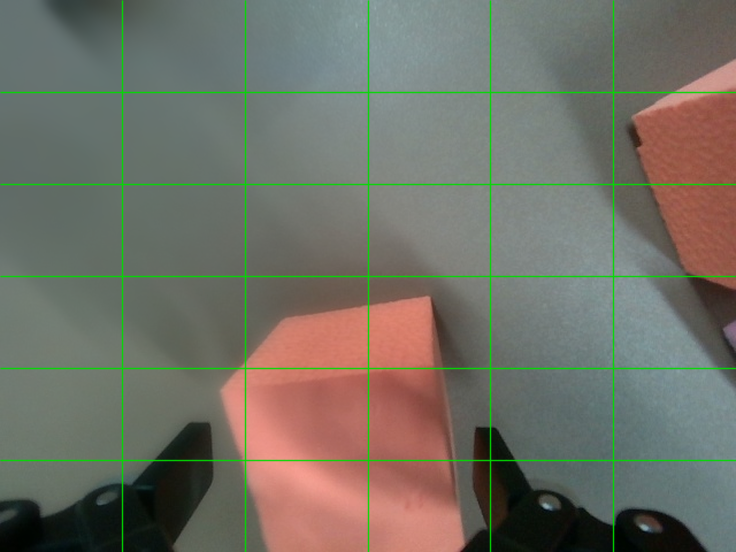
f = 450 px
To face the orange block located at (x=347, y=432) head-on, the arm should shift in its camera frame up.
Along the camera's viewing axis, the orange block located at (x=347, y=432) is five inches out.
